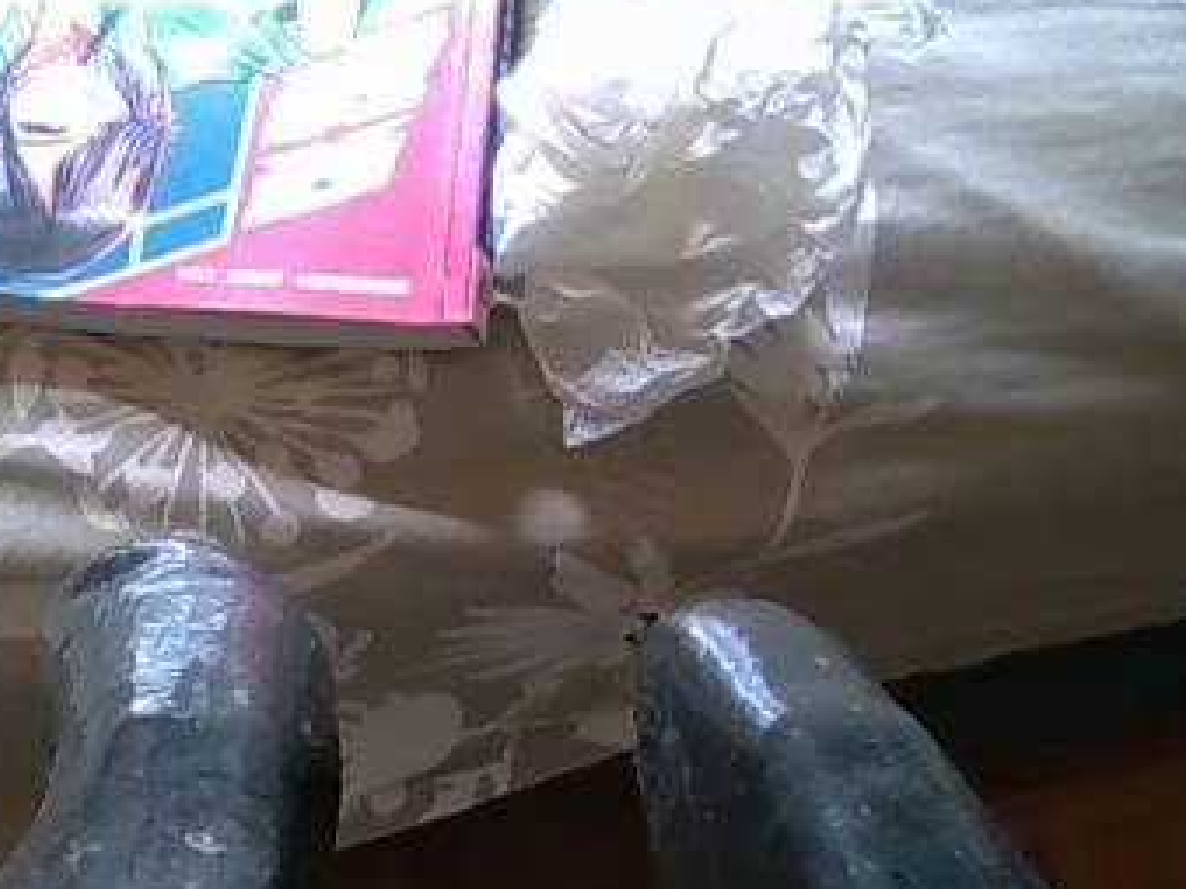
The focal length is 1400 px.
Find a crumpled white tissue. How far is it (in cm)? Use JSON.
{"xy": [687, 187], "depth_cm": 29.0}
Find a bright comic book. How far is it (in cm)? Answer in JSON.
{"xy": [173, 12], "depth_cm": 29.7}
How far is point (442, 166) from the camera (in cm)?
28.3
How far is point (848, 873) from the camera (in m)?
0.065
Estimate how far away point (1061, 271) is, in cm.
29.8
